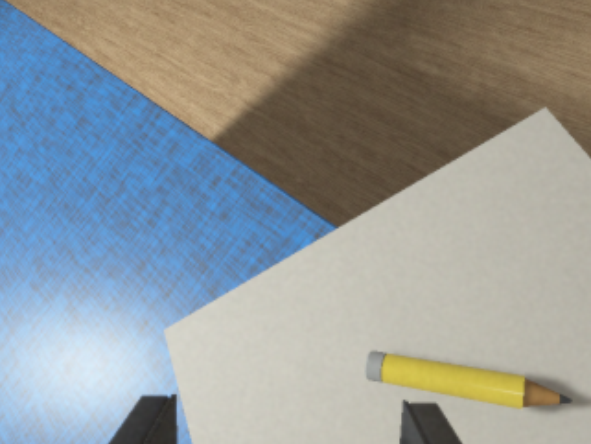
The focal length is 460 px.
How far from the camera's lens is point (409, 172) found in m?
1.169

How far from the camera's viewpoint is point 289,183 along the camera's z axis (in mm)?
1311

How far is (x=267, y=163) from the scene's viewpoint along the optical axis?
1.371 metres

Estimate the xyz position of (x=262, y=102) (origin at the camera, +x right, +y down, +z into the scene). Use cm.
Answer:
(-10.2, -36.7, 146.7)

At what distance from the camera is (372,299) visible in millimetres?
316

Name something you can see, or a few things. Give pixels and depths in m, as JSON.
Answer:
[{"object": "marker", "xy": [459, 380], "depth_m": 0.258}]

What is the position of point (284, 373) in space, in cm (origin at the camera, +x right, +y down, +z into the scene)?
(-0.8, 10.9, 32.3)

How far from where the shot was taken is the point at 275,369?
1.072 feet

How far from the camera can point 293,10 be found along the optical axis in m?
1.554

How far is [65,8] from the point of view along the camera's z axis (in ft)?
7.216

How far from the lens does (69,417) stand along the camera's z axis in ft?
1.283
